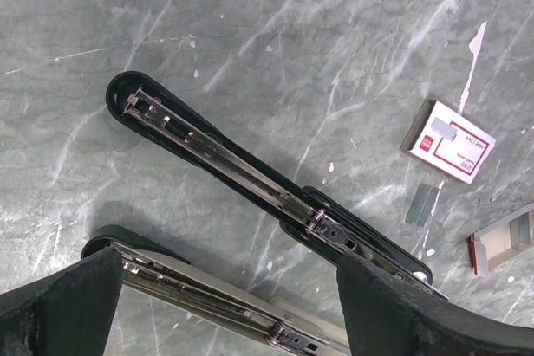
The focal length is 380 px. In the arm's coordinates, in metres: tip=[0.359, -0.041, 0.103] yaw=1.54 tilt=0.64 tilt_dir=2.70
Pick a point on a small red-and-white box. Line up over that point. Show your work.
Small red-and-white box: at (447, 142)
Where the gripper would land: (190, 192)
Error right in the picture ≈ 0.184 m
Error up in the picture ≈ 0.029 m
Picture right, in the arm's axes = (cos(yaw), sin(yaw)) = (cos(1.54), sin(1.54)) = (0.031, 1.000)
Picture up, in the arm's axes = (-sin(yaw), cos(yaw)) = (-1.000, 0.031)
Move = error right · picture right + error up · picture up = 0.184 · (0.031, 1.000) + 0.029 · (-1.000, 0.031) = (-0.023, 0.185) m
Goal = tip + move = (0.359, -0.041) + (-0.023, 0.185) = (0.336, 0.144) m
Length of the move = √((-0.023)² + 0.185²) = 0.186 m
Already lined up (within 0.02 m)? 0.186 ≥ 0.02, so no
